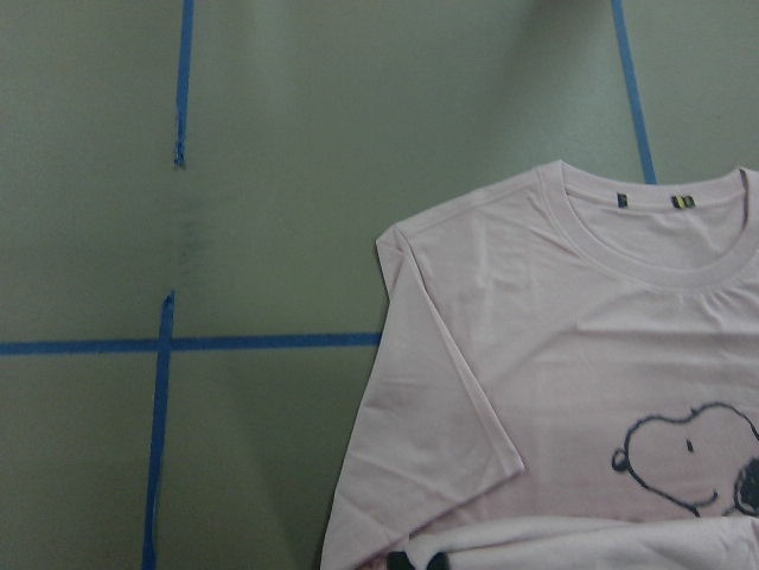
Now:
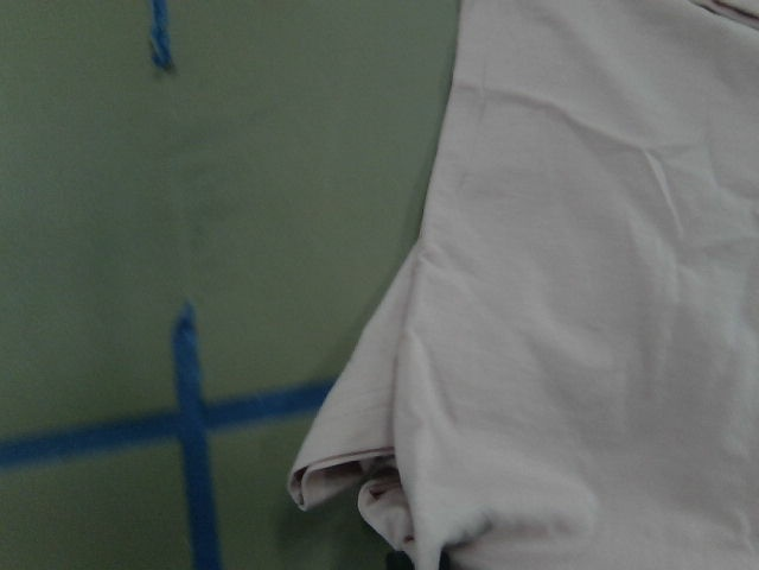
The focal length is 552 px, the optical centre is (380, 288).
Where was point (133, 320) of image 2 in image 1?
[144, 294]
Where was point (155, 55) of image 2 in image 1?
[175, 157]
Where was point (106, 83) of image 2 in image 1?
[147, 167]
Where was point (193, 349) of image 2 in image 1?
[171, 313]
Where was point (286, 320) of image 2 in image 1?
[218, 305]
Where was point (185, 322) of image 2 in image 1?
[169, 298]
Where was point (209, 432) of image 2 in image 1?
[172, 353]
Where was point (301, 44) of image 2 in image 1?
[253, 162]
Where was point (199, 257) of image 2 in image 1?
[181, 268]
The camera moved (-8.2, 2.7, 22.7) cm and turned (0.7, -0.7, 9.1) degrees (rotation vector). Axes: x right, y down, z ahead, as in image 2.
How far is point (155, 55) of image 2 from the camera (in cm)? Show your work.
In image 1: (175, 157)
Lens distortion: small
Without the rotation = (175, 157) rotated by (-0.7, 0.7, -9.1) degrees = (166, 198)
Parallax in y = 198 - 55 = 143 px
Pixels from centre = 198 - 288 = -90 px
Depth = (focal length × move down - pixels from centre × move ahead) / parallax = (552 × 2.7 - (-90) × 22.7) / 143 = (1490.4 - (-2043)) / 143 = 3533.4 / 143 = 24.7 cm
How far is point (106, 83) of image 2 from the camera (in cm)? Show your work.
In image 1: (147, 167)
Lens distortion: small
Without the rotation = (147, 167) rotated by (-0.7, 0.7, -9.1) degrees = (140, 212)
Parallax in y = 212 - 83 = 129 px
Pixels from centre = 212 - 288 = -76 px
Depth = (focal length × move down - pixels from centre × move ahead) / parallax = (552 × 2.7 - (-76) × 22.7) / 129 = (1490.4 - (-1725.2)) / 129 = 3215.6 / 129 = 24.9 cm
